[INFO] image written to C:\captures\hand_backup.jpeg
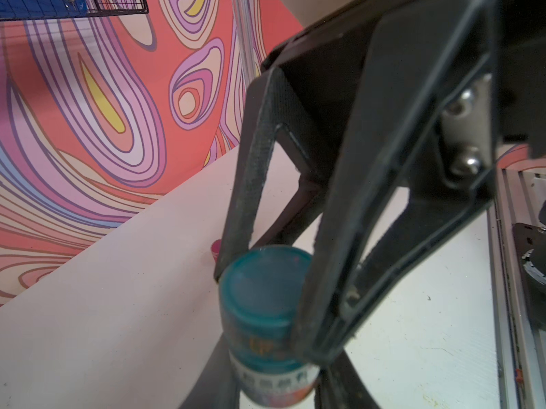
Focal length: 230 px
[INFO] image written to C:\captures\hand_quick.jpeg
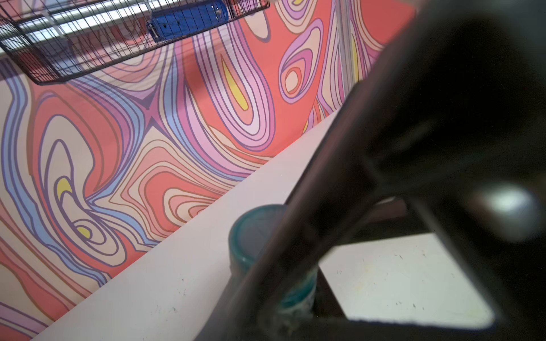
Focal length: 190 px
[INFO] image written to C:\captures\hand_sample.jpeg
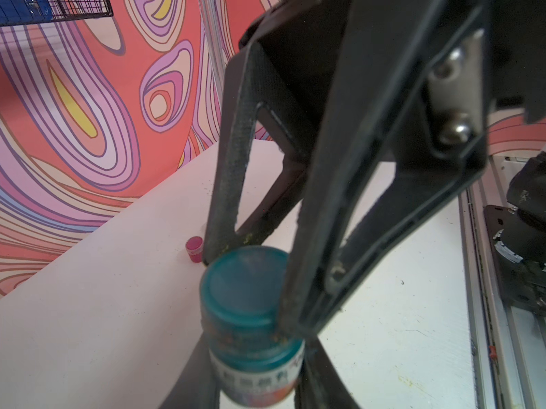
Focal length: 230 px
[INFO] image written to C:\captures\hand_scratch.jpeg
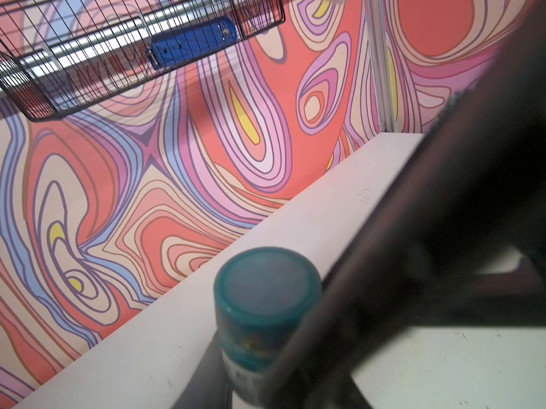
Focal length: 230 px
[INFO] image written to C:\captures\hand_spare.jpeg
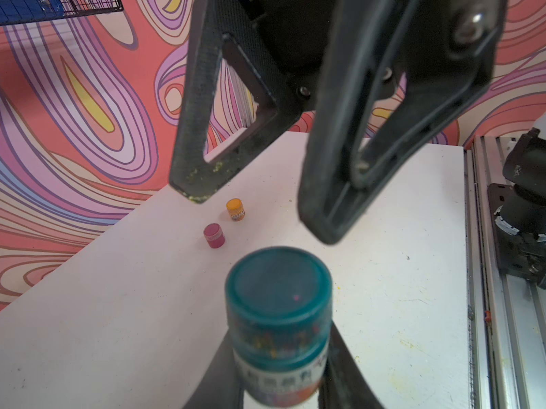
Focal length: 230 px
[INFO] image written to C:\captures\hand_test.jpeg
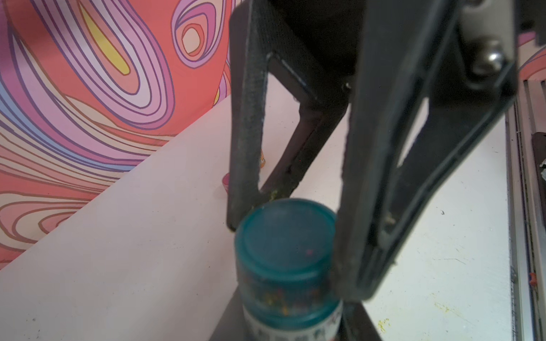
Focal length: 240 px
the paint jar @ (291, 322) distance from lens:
0.064 m.
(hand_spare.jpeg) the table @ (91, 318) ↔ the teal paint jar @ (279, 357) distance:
0.464 m.
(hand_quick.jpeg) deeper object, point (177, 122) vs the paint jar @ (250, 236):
Point (177, 122).
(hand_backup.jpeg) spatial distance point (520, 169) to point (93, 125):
0.977 m.
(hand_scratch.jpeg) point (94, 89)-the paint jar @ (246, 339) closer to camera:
The paint jar @ (246, 339).
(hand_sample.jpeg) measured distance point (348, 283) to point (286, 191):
0.051 m.
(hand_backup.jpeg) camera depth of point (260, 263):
0.078 m.
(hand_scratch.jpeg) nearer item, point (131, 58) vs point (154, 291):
Point (131, 58).
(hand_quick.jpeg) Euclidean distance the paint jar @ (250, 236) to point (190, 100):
0.500 m.
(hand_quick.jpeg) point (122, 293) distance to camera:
0.426 m.
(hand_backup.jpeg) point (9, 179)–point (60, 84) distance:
0.180 m.
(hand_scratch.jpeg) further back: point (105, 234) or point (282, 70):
Point (282, 70).
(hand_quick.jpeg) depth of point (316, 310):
0.074 m.
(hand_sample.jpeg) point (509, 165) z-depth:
0.563 m.
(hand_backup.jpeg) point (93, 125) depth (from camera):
0.477 m.
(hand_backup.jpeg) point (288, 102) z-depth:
0.093 m.
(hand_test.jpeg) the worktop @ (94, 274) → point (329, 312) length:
0.469 m.
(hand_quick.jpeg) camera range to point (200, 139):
0.525 m.
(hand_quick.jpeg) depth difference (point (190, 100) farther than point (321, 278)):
0.406 m.
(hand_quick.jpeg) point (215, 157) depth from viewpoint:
0.560 m.
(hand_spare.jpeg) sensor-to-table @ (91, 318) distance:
0.388 m.
